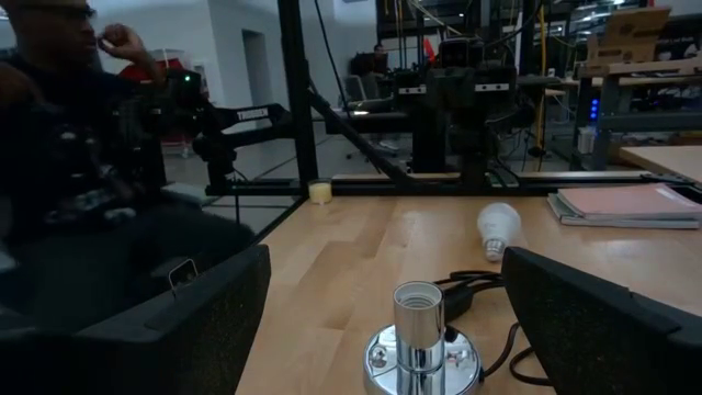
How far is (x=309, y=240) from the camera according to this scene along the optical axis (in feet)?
2.044

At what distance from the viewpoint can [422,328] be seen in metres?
0.289

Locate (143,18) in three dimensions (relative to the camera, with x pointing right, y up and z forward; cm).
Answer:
(-219.1, 190.9, 369.4)

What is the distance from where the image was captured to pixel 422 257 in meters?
0.521

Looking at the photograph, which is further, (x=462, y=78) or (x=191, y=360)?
(x=462, y=78)

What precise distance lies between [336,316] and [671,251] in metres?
0.449

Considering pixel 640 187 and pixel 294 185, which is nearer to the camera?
pixel 640 187

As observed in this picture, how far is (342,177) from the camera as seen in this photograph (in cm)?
92.2

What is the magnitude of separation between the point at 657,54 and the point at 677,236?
1564 mm

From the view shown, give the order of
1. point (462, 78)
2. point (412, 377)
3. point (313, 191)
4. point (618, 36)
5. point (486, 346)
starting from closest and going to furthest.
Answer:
point (412, 377), point (486, 346), point (462, 78), point (313, 191), point (618, 36)

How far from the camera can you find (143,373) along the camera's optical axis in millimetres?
63

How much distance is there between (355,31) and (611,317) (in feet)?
13.638

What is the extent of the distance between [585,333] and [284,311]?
390mm

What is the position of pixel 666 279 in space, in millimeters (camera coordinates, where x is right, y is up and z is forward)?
(369, -95, 406)

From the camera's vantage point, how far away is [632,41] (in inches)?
61.66

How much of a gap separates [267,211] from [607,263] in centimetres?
64.6

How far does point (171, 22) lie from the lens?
3.721 meters

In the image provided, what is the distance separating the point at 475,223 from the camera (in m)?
0.618

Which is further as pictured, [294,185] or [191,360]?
[294,185]

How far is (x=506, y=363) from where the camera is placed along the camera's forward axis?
0.320 m

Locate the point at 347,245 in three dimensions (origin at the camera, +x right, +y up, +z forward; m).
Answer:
(-0.004, -0.079, 0.591)

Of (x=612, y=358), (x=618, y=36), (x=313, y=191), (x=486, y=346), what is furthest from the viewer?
(x=618, y=36)

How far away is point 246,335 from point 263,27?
5.001 meters
